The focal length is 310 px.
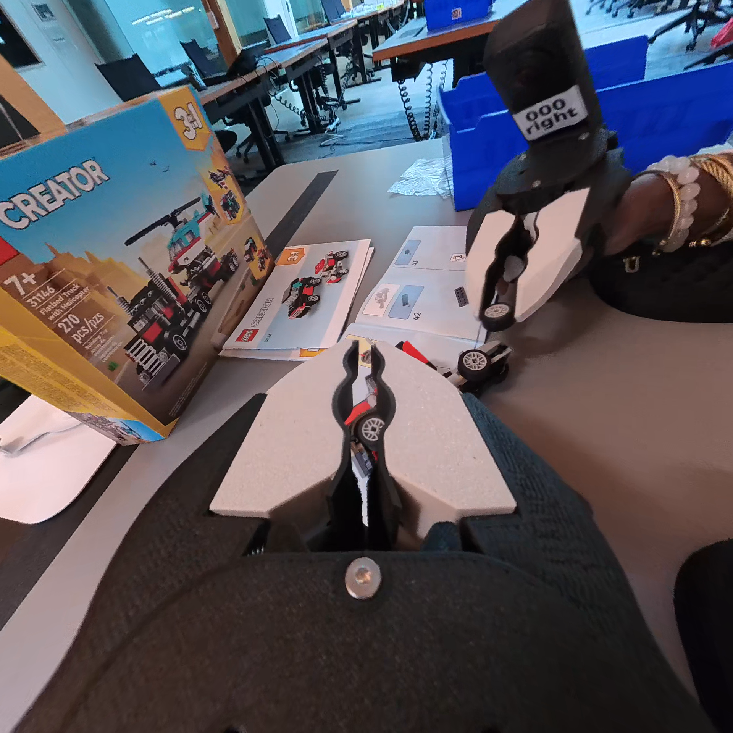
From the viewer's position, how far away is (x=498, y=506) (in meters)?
0.06

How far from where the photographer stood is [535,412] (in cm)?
21.4

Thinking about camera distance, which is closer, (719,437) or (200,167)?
(719,437)

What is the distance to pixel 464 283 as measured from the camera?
0.32 m

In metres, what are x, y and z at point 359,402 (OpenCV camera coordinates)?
(-0.005, 0.027, 0.228)

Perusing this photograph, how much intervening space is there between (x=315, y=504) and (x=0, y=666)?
0.27 meters

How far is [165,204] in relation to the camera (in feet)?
0.84

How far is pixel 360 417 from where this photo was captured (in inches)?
7.78

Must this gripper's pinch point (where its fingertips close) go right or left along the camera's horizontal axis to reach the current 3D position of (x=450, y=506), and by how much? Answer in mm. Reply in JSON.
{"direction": "right", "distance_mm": 18}

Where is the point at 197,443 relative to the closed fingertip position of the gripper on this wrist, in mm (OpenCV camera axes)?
(-140, 74, 113)

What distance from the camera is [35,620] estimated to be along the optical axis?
192 mm

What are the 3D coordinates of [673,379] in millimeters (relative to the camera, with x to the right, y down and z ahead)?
(208, 9, 209)

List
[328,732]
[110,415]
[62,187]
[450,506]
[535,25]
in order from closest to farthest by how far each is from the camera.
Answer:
[328,732], [450,506], [535,25], [62,187], [110,415]

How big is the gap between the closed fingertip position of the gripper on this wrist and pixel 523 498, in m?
0.09

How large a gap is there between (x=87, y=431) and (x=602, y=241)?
45.0 centimetres

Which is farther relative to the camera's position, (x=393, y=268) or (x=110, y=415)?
(x=393, y=268)

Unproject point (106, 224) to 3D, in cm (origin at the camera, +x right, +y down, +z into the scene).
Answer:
(-18.2, -9.9, 21.5)

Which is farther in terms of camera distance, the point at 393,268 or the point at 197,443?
the point at 393,268

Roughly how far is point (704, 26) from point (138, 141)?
493.8 cm

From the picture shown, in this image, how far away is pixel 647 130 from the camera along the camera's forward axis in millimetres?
329

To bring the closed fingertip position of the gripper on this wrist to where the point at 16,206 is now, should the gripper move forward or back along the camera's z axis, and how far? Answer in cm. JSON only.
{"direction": "forward", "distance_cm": 2.7}

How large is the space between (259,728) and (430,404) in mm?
70

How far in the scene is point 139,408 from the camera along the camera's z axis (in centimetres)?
24.2

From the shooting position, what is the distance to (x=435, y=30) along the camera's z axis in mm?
1373

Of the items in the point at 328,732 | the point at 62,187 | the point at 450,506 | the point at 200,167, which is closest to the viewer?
the point at 328,732

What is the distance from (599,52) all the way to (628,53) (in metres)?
0.04

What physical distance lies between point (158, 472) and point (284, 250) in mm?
320
